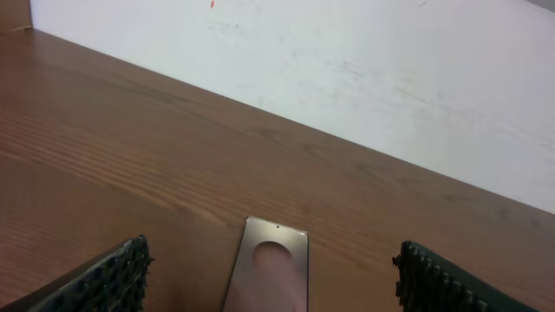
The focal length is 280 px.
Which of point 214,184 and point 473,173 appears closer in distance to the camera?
point 214,184

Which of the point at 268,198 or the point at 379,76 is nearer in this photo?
the point at 268,198

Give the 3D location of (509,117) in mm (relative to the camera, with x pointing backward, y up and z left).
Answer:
(-591, 83, -488)

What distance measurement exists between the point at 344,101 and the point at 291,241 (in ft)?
1.22

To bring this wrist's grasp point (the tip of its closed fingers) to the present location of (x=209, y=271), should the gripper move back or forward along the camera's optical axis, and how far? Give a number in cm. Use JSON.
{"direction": "forward", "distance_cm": 16.8}

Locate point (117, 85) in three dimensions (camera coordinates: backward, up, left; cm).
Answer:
(-49.3, 12.6, 28.6)

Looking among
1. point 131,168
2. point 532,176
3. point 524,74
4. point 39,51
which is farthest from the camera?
point 532,176

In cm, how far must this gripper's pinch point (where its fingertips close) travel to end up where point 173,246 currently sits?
21.1

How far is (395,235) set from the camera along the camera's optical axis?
40.7 cm

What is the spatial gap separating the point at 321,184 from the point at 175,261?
25.7cm

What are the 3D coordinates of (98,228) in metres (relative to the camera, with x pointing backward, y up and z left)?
(-0.260, -0.067, 0.169)

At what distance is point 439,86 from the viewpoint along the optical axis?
568mm

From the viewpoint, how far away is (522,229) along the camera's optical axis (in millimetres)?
567

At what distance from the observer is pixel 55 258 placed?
22.7 centimetres

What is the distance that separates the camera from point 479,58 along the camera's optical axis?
1.762 feet

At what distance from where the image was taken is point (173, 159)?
0.38m

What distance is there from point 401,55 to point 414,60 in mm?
29

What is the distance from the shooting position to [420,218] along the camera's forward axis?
1.528ft

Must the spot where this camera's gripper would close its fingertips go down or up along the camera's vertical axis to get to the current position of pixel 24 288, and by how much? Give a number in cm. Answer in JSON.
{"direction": "down", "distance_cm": 6.2}

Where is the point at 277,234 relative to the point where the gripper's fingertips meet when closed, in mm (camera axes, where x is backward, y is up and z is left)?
(-224, -54, 1)

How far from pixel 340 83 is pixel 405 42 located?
140mm

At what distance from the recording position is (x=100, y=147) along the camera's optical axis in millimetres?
349

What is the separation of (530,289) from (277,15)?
600 millimetres

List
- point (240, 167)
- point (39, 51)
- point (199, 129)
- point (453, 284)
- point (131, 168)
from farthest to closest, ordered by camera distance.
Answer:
point (39, 51)
point (199, 129)
point (240, 167)
point (131, 168)
point (453, 284)

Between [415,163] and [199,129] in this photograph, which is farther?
[415,163]

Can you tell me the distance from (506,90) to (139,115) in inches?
27.25

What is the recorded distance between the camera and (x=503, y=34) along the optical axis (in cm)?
51.4
